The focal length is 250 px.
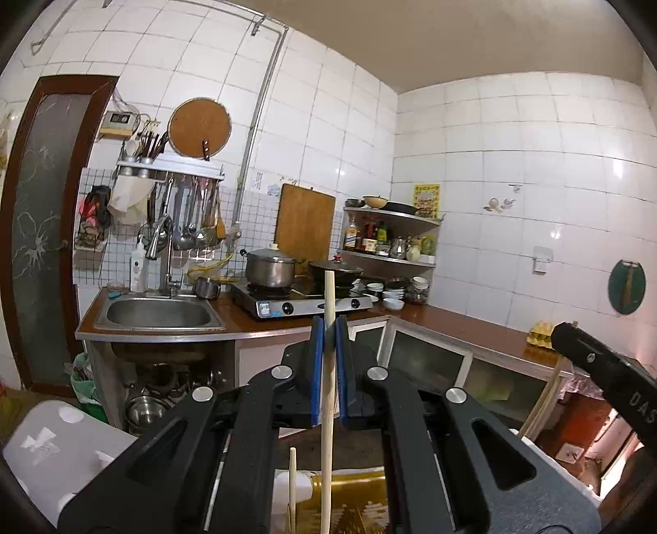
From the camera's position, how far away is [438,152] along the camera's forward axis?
1830mm

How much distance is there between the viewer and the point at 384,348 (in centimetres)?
145.5

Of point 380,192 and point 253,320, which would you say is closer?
point 253,320

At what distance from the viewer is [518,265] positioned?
52.94 inches

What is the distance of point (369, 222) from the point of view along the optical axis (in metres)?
1.868

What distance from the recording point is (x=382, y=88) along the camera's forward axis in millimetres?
1978

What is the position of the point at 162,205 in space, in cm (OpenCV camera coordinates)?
(-82.9, -28.1, 105.0)

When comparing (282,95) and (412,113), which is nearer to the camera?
(282,95)

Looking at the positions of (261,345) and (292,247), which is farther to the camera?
(292,247)

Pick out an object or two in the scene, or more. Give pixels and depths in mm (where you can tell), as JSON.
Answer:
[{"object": "smooth pale wooden chopstick", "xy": [329, 369]}, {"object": "brushed steel sink", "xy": [158, 314], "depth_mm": 850}]

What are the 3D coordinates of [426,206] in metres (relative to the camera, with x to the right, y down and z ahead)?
(0.793, -0.448, 1.929)

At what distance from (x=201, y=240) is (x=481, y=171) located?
190.3 centimetres

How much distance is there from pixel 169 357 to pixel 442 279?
179.9cm

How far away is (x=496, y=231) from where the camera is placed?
1.474 m

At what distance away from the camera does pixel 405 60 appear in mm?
1552

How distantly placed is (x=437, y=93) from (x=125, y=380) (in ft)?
10.510

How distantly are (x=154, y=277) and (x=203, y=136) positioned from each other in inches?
31.70

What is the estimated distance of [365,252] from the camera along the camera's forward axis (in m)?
1.823
